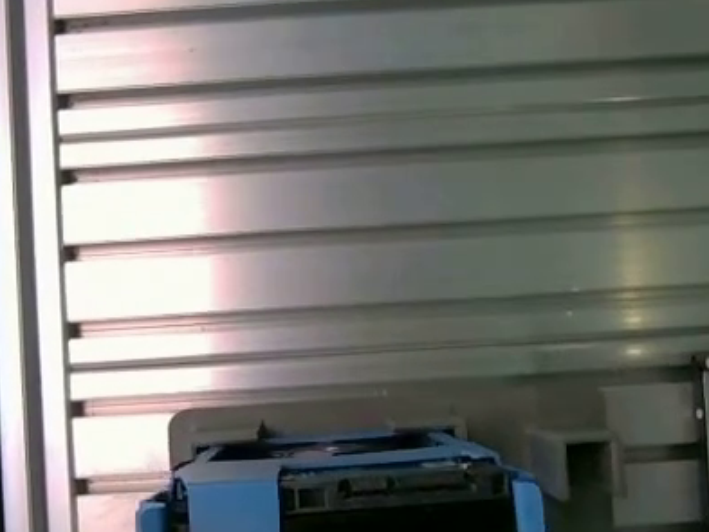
Give me the range from the camera to the point at <89, 229>. Round it.

About 36 centimeters from the camera.

Tell me the distance from the camera to the point at <681, 410>. Round it.

Roughly 37 centimeters from the viewpoint.

How far apart, point to point, are the point at <89, 229> and the point at <15, 430>? Round it.

Roughly 11 centimeters.

What distance separates the point at <314, 466> from the camera? Round it.

I'd say 23 centimeters.

Estimate the true distance between the point at <598, 163> and the point at <314, 466>. Round it.

It's about 24 centimeters.

